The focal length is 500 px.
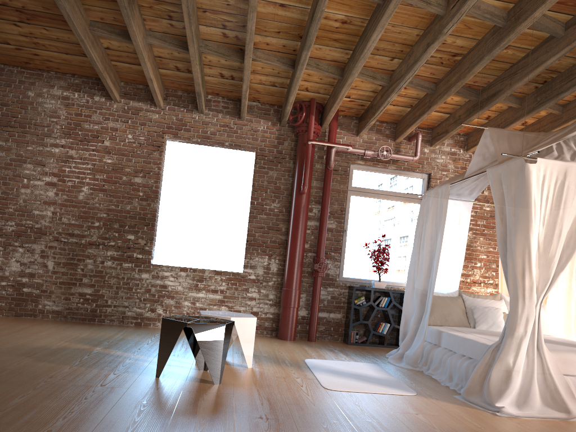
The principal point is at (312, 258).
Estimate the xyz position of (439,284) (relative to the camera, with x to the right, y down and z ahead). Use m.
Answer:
(1.61, 0.33, 6.29)

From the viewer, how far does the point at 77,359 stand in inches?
175

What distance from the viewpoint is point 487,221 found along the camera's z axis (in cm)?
780

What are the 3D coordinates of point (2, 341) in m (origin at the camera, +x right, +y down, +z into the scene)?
(-3.08, 0.82, 4.92)

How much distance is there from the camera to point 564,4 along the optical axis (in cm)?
439

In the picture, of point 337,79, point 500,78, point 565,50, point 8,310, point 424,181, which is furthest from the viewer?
point 424,181

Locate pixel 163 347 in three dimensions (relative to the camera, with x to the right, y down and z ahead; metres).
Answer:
(-1.20, 0.72, 4.01)

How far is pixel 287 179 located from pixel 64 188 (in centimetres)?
307

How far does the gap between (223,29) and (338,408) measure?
409 cm

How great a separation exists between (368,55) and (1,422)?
439cm

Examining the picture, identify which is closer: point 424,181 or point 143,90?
point 143,90

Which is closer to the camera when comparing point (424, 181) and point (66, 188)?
point (66, 188)

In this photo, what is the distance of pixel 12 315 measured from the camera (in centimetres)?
667

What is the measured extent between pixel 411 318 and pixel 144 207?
3.96 metres

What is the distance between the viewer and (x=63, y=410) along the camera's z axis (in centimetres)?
298

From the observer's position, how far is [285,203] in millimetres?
7288

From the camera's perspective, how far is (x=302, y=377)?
4600 mm

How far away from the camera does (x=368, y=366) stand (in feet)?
17.9

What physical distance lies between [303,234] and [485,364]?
136 inches

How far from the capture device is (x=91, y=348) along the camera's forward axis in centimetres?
499

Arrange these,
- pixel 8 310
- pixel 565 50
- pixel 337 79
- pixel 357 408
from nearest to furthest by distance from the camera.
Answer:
pixel 357 408 → pixel 565 50 → pixel 337 79 → pixel 8 310

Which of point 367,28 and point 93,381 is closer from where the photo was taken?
point 93,381

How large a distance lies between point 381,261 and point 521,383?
3596mm
